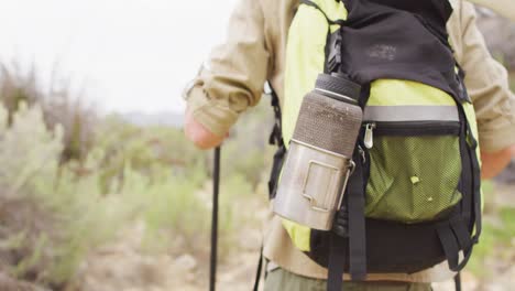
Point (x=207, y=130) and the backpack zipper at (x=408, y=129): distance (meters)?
It comes to 0.39 m.
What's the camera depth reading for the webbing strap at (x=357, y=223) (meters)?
Close to 1.56 m.
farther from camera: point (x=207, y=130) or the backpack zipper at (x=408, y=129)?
That would be point (x=207, y=130).
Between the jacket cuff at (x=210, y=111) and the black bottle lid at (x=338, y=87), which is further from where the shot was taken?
The jacket cuff is further away.
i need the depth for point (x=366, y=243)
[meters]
It's about 1.60 m away.
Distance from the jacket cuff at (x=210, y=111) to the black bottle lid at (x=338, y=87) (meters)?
It's about 0.33 m.
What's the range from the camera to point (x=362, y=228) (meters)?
About 1.56 m from the camera.
